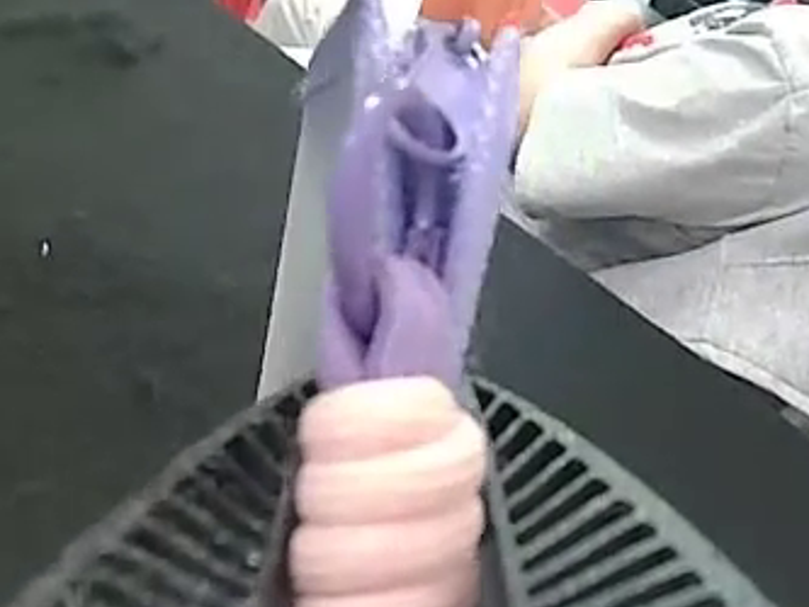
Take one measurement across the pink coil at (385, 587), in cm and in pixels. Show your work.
Physical span ≈ 1.7 cm
Endpoints: (295, 584), (477, 592)
Span in the image = √((477 − 295)² + (592 − 584)²) = 182 px
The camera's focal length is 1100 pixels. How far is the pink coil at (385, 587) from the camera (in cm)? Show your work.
Distance = focal length × physical span / span in the image = 1100 × 1.7 / 182 = 10.3 cm
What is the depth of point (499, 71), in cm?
13.3
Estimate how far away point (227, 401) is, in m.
0.504
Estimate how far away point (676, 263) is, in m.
0.758
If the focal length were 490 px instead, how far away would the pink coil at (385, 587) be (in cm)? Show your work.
Distance = focal length × physical span / span in the image = 490 × 1.7 / 182 = 4.6 cm
